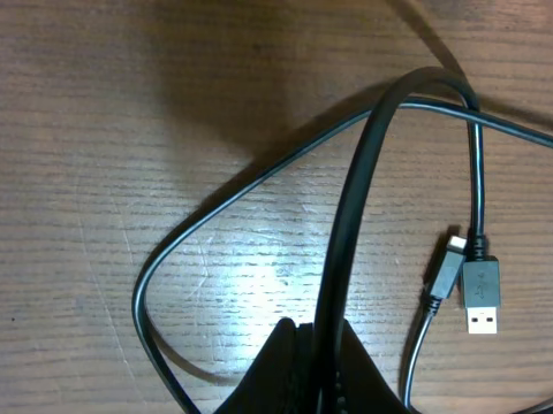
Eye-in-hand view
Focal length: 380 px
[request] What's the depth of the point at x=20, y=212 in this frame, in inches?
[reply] 5.3 in.
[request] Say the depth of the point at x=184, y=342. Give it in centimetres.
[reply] 15.8 cm.
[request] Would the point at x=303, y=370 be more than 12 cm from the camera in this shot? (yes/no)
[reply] No.
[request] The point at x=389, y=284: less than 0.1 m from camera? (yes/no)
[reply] No.
